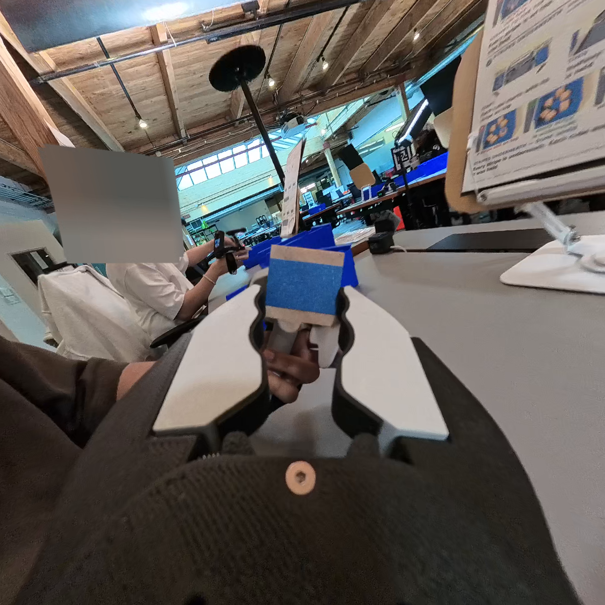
Q1. For the log: distance between the surface at (107, 435) and the wooden cube at (303, 285)?
(A) 306 mm
(B) 94 mm
(C) 552 mm
(D) 170 mm
A1. B

Q2. Can you tell how far the wooden cube at (303, 285) is from the camera?
(A) 255 mm
(B) 131 mm
(C) 67 mm
(D) 497 mm
A2. B

Q3. Report the depth value at the surface at (419, 376).
(A) 78 mm
(B) 120 mm
A3. A

Q4. The grey table at (458, 327) and the surface at (255, 16): which is further from the camera?
(A) the surface at (255, 16)
(B) the grey table at (458, 327)
A4. A

Q5. Tell me how far into the scene the surface at (150, 425) sits, measured from the camera.
(A) 121 mm
(B) 33 mm
(C) 233 mm
(D) 63 mm
A5. D

Q6. distance the surface at (496, 20) and the grey table at (458, 327)
(A) 679 mm
(B) 392 mm
(C) 226 mm
A6. B

Q7. Work out how far the surface at (107, 435) is from the camera's viewpoint.
(A) 61 mm
(B) 128 mm
(C) 268 mm
(D) 564 mm
A7. A

